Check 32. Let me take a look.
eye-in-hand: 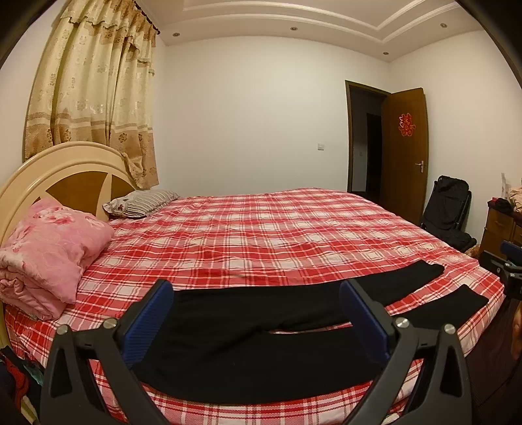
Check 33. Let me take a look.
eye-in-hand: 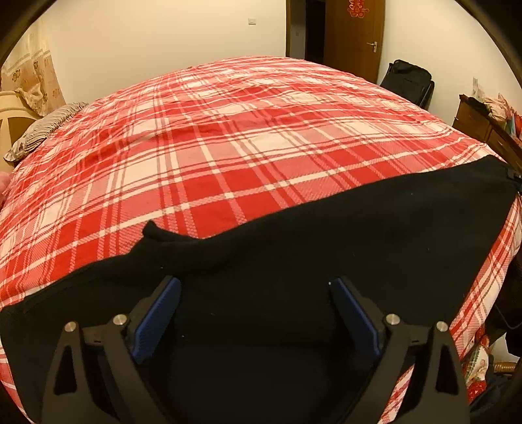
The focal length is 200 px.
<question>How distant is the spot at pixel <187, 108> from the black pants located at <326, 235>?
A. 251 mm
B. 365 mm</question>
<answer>B</answer>
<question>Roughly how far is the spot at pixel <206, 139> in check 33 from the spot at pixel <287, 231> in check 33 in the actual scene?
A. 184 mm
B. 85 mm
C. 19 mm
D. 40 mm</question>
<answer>A</answer>
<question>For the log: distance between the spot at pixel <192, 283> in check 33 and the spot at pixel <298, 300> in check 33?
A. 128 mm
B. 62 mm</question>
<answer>B</answer>
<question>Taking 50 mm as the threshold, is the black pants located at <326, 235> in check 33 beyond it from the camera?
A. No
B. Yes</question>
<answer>B</answer>
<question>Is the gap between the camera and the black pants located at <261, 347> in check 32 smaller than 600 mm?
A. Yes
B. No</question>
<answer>A</answer>
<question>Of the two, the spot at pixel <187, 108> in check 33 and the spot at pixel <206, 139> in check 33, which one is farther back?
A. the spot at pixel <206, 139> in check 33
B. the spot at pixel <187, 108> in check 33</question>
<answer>B</answer>
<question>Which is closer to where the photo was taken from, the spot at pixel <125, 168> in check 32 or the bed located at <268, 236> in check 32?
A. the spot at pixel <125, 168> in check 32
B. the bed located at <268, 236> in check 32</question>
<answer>B</answer>
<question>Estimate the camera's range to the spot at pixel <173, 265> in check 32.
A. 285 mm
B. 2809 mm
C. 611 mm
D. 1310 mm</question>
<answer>C</answer>
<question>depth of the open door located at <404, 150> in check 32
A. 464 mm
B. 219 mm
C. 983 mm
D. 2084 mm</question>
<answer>D</answer>
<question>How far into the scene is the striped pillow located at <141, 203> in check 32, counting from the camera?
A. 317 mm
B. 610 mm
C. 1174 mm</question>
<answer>C</answer>
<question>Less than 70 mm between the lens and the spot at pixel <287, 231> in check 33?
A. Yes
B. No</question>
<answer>B</answer>
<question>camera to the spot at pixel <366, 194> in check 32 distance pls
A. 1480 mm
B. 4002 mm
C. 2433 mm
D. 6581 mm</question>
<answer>B</answer>
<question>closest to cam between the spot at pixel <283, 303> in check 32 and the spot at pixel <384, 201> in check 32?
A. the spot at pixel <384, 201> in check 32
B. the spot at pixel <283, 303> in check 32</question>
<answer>B</answer>
